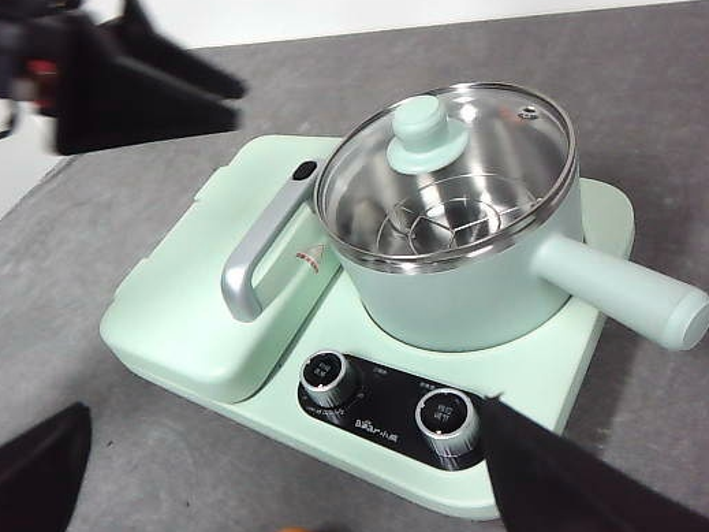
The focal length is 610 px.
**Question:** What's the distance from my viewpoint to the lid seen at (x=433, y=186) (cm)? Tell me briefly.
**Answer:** Its depth is about 36.8 centimeters.

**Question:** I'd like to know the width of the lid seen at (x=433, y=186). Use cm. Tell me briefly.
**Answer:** Close to 9.8 centimeters.

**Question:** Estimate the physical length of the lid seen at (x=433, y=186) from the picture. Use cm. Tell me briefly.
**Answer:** Around 15.0 centimeters, longest side.

